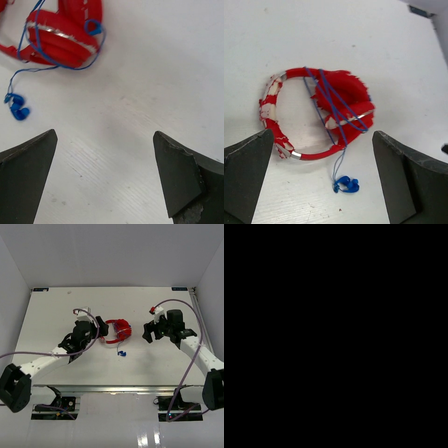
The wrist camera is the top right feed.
How far would the fingers have to move in a straight line to touch the folded earcups at pixel (346, 96), in inches?

6.8 inches

depth of the blue plug at pixel (346, 185)
[inches]

12.9 inches

The headband at pixel (318, 154) is to the right of the end effector, true? Write 1 for yes and 0 for no.

0

